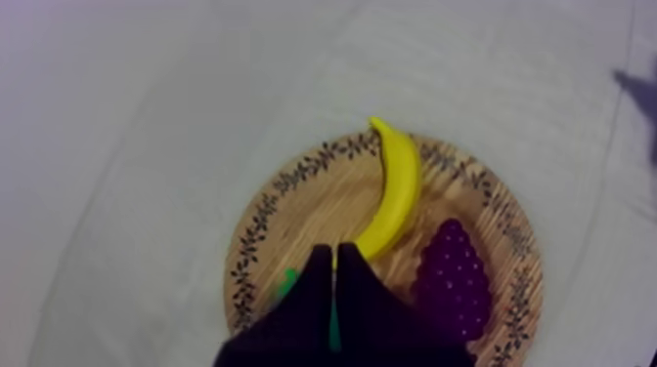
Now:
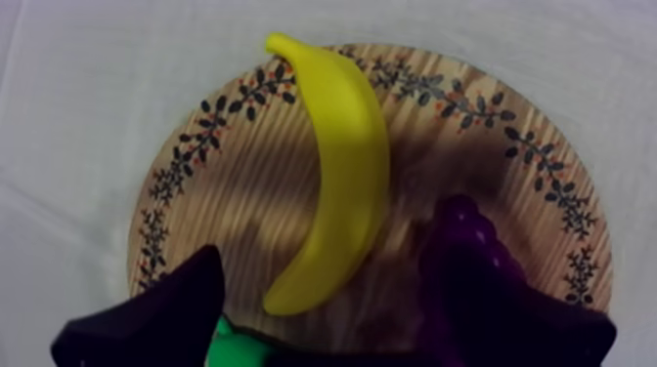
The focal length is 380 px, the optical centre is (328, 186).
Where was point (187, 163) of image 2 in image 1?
[304, 173]
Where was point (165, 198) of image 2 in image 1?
[282, 190]
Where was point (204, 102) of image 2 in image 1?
[325, 143]
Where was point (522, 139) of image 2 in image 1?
[493, 197]
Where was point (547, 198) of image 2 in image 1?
[504, 233]
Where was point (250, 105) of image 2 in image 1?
[351, 151]
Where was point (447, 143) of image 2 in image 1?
[452, 193]
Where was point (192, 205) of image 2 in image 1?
[298, 198]
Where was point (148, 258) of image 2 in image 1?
[255, 224]
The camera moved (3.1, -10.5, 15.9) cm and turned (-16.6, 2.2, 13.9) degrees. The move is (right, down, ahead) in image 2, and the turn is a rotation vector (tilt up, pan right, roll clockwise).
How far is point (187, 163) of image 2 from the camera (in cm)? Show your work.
Same point in image 1: (304, 173)
Lens distortion: too large to triangulate
Depth ≈ 22.5 cm
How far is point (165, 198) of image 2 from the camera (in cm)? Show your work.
Same point in image 1: (282, 190)
Lens distortion: too large to triangulate
Depth ≈ 22.8 cm
